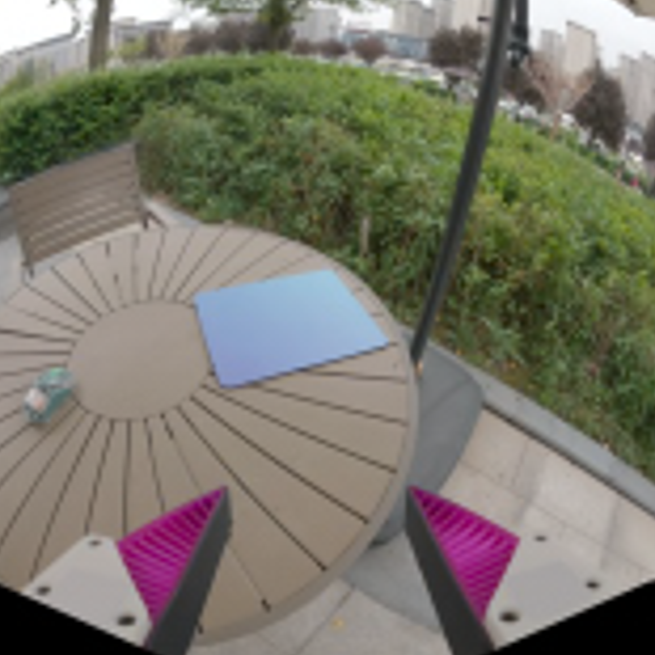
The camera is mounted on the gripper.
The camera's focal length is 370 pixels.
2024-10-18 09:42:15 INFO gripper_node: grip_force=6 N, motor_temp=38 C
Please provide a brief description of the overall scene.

The photo shows an outdoor seating area with a round slatted table, on which lie a flat blue rectangular item and a small greenish object. A slatted chair and a dark pole stand nearby, with a green hedge, trees and buildings beyond. The two gripper fingers, with magenta ribbed inner surfaces, are visible at the bottom.

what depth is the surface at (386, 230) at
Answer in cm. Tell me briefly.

The surface at (386, 230) is at a depth of 173.6 cm.

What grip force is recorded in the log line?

The recorded grip force is 6 N.

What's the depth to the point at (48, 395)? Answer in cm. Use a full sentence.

In this image, the depth of the point at (48, 395) is roughly 37.6 cm.

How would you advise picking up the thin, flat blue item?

Grip it gently by one edge, sliding it past the edge of its support first if it lies too flat to grasp.

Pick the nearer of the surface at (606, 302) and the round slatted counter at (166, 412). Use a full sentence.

Looking at the surface at (606, 302) and the round slatted counter at (166, 412), what sits nearer the lens is the round slatted counter at (166, 412).

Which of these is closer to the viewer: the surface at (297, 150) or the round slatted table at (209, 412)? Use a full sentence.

For the surface at (297, 150) versus the round slatted table at (209, 412), closer to the camera is the round slatted table at (209, 412).

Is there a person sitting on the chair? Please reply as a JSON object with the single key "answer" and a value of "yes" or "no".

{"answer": "no"}

